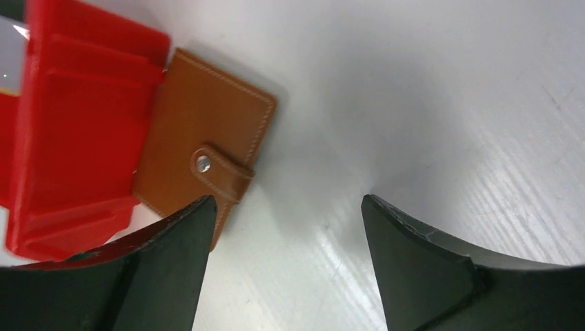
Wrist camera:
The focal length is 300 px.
How much lateral travel brings the tool tip in line with the red plastic bin near (96, 54)? Roughly is fine. Answer in a sentence.

In the left-right direction, the red plastic bin near (96, 54) is displaced from the claw by 0.10 metres left.

how far is the wallet near (212, 110) off the gripper centerline, left or right? Roughly is fine. Answer in a sentence.

The left/right displacement of the wallet near (212, 110) relative to the tool tip is 0.04 metres left.

How far is it, along the gripper's heading, from the fingertips to the wallet near (212, 110)? Roughly is fine. Answer in a sentence.

Along the tool axis, the wallet near (212, 110) sits beyond the tool tip by 0.05 metres.

